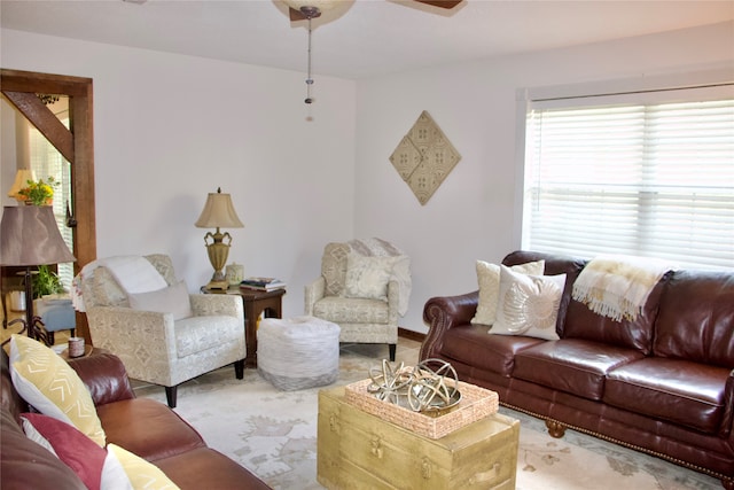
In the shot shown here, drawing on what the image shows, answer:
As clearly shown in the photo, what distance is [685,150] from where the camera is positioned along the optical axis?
397 cm

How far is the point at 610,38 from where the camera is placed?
13.5 ft

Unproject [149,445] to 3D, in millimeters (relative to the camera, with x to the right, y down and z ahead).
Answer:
(-804, 742, 2246)

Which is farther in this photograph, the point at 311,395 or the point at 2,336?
the point at 2,336

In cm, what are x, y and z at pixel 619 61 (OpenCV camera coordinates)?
(173, -125, 415)

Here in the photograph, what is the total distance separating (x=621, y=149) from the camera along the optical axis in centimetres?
427

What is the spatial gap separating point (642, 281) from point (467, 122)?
2065mm

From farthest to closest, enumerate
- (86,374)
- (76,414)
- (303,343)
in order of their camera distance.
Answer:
1. (303,343)
2. (86,374)
3. (76,414)

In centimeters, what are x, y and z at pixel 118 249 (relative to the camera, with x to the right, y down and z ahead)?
(-188, 3, 459)

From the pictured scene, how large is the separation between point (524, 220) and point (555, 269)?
2.52 ft

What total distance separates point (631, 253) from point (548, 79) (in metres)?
1.41

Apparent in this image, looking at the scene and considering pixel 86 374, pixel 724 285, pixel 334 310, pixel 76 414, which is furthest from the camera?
pixel 334 310

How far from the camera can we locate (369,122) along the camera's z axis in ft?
19.4

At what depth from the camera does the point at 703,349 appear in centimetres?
335

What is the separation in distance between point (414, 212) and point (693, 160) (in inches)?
92.4

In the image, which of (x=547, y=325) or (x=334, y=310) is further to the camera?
(x=334, y=310)

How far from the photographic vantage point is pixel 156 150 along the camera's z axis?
15.6 ft

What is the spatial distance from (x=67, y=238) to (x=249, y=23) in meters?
3.62

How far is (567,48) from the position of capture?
4398mm

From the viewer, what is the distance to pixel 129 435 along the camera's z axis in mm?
2301

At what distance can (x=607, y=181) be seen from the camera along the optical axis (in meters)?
4.35

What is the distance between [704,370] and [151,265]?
3518mm

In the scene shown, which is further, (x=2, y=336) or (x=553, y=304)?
(x=2, y=336)
